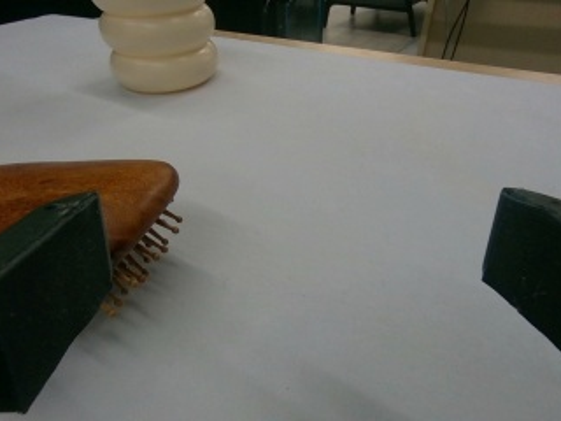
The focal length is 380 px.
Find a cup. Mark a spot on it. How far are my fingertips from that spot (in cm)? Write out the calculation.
Where the fingertips would meet: pixel (299, 232), depth ~ 11.2 cm
Cup: pixel (163, 42), depth ~ 32.1 cm
Forward = object depth - fingertip depth = 32.1 - 11.2 = 20.9 cm
Right of the fingertips ~ -9.8 cm
Down from the fingertips ~ -14.8 cm
Total distance = sqrt(forward**2 + right**2 + down**2) = sqrt(20.9**2 + (-9.8)**2 + (-14.8)**2) = 27.4 cm
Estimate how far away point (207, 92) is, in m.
0.354
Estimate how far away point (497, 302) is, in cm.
15.7
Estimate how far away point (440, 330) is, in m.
0.148
